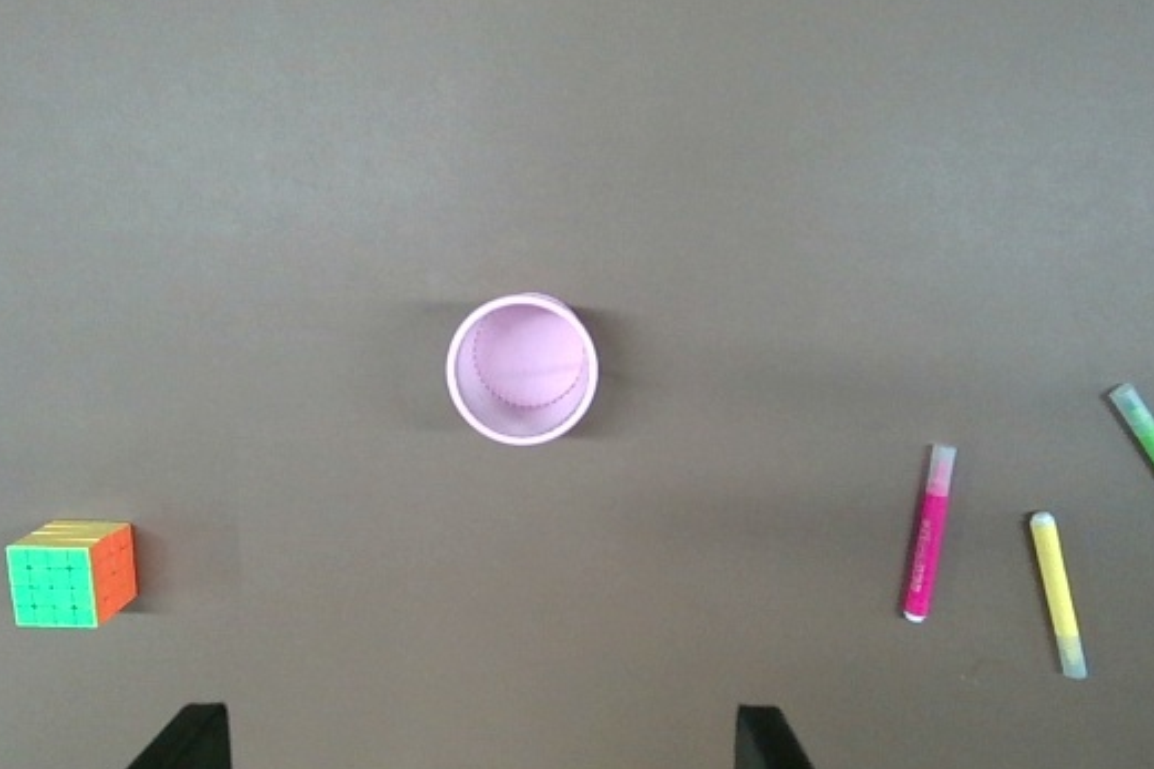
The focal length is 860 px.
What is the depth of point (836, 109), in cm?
56.7
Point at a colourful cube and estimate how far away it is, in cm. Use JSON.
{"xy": [71, 570], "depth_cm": 58.7}
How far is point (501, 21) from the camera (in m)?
0.562
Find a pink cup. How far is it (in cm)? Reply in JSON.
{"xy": [523, 371], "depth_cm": 60.4}
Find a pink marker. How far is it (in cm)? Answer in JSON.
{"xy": [942, 457], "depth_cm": 61.0}
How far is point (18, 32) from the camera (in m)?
0.572
